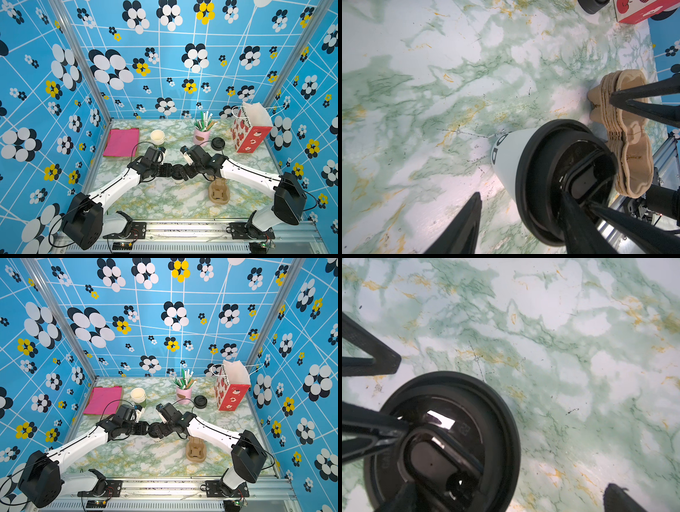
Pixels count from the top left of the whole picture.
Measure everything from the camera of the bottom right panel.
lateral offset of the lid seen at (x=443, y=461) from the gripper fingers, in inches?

Left 1 in.

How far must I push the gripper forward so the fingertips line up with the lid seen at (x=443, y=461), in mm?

7 mm.

